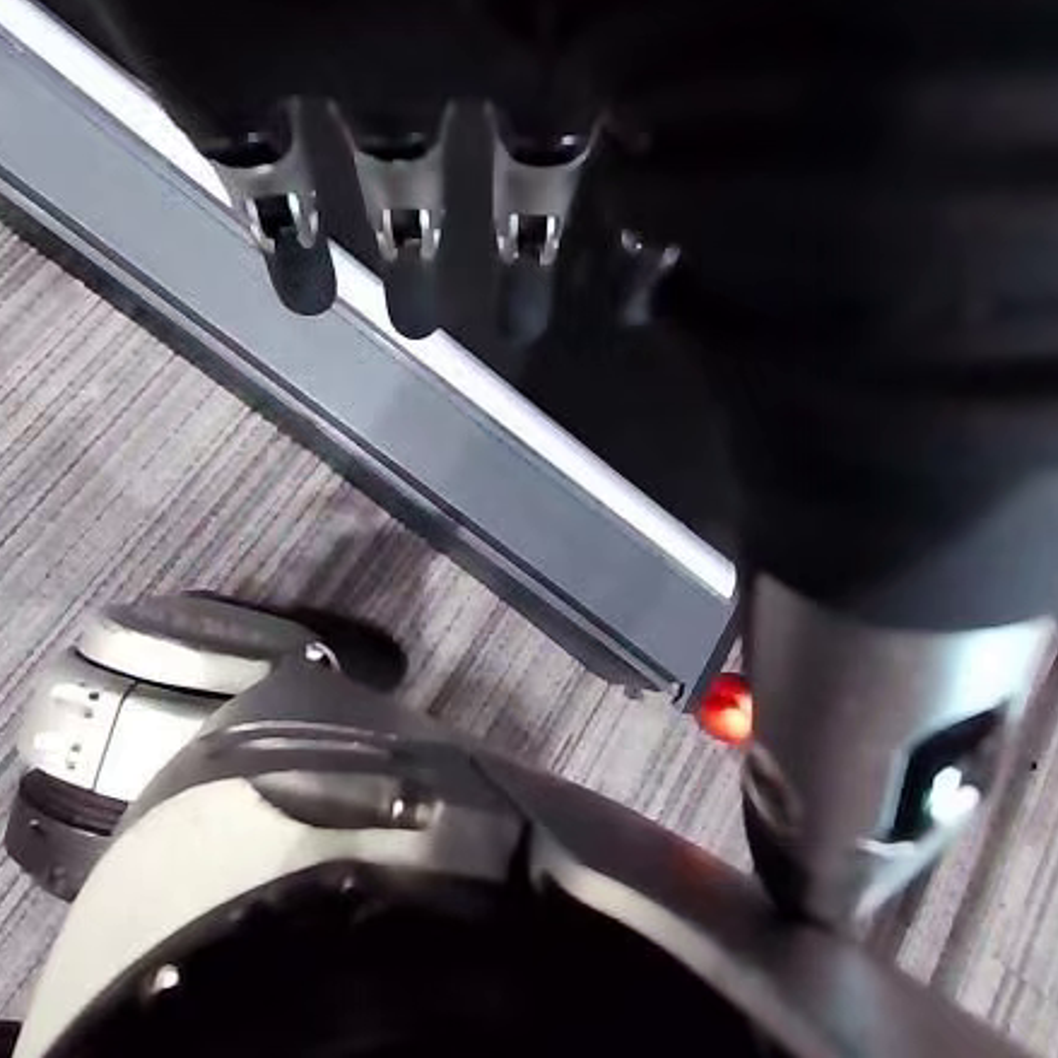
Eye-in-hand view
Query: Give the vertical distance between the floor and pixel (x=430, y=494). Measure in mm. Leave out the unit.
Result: 135
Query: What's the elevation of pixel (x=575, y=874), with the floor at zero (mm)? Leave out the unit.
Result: 506
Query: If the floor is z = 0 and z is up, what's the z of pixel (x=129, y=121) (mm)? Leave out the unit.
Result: 150
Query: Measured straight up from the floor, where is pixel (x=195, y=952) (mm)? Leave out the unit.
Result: 481
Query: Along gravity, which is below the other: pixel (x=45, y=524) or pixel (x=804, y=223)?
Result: pixel (x=45, y=524)
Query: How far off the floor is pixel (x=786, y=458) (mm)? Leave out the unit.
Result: 551
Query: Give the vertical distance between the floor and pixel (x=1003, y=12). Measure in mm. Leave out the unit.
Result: 579
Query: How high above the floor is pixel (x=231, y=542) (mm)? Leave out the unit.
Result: 0
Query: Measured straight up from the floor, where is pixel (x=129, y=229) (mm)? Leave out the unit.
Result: 143
